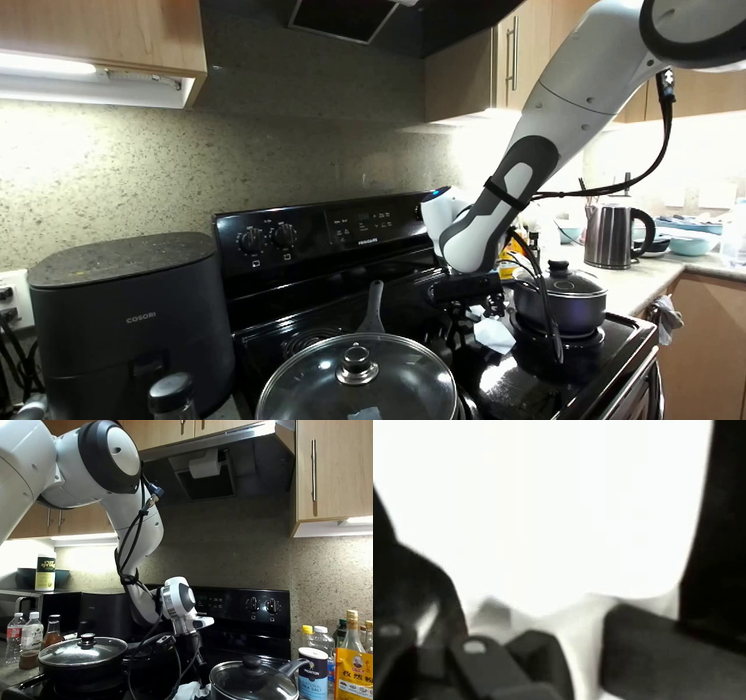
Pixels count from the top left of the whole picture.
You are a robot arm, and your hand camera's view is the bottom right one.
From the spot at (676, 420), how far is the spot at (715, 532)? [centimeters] approximately 3.0 cm
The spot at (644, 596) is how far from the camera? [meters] approximately 0.154 m
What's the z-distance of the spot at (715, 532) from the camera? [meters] approximately 0.150 m
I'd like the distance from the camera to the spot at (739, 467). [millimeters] approximately 140 mm
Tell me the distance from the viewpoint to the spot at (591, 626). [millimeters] approximately 142 mm
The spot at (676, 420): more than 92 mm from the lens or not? yes
